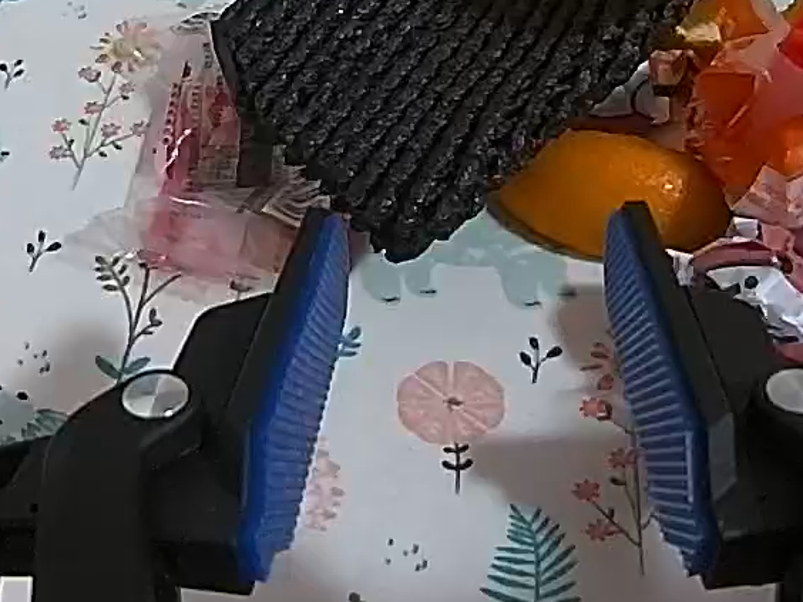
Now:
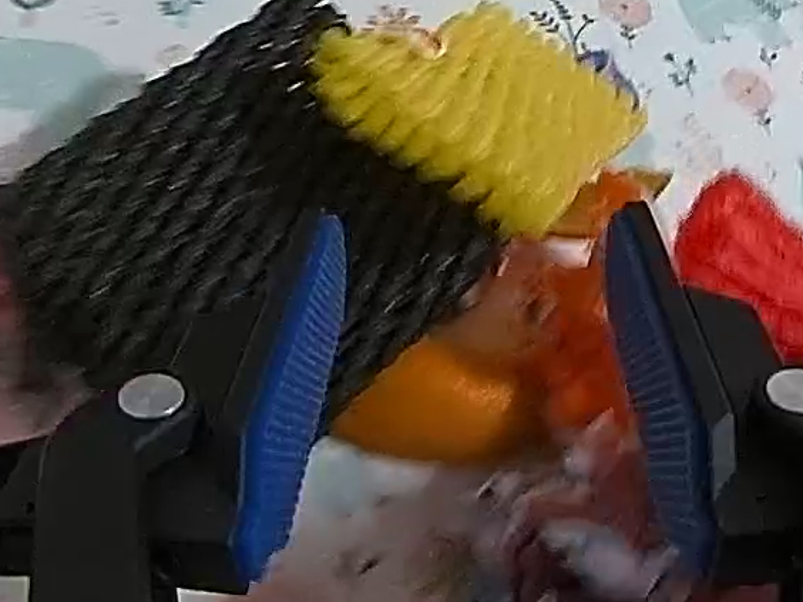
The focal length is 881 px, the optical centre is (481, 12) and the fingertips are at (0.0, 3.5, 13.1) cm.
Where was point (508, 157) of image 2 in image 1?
out of view
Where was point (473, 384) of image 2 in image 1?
[649, 173]
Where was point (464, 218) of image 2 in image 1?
out of view
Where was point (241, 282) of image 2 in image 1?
[430, 68]
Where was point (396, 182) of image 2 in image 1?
out of view
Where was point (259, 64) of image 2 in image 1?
out of view
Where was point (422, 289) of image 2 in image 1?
[598, 57]
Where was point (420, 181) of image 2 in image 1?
out of view
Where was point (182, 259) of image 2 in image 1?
[378, 49]
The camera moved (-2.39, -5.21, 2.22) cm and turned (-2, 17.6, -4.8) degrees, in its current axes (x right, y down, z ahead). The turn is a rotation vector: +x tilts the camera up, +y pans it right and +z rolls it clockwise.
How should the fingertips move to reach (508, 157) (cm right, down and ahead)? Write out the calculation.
In image 1: out of view, so can't triangulate
Depth ≈ 16.6 cm
Right of the camera = (x - centre x) × depth / focal length = (508 - 481) × 16.6 / 881 = 0.5 cm
Down from the camera = (y - centre y) × depth / focal length = (157 - 12) × 16.6 / 881 = 2.7 cm
Offset = (right, down, depth) - fingertips = (0.5, 2.7, 16.6) - (0.0, 3.5, 13.1) = (0.5, -0.8, 3.5) cm
If I closed now, would that point be between the fingertips? no
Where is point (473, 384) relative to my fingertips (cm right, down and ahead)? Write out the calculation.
In image 1: (649, 173)
Lens distortion: too large to triangulate
Depth ≈ 18.4 cm
Right of the camera ≈ -0.2 cm
Down from the camera ≈ 8.3 cm
Offset = (right, down, depth) - fingertips = (-0.2, 8.3, 18.4) - (0.0, 3.5, 13.1) = (-0.2, 4.8, 5.3) cm
If I closed now, would that point be between the fingertips? no
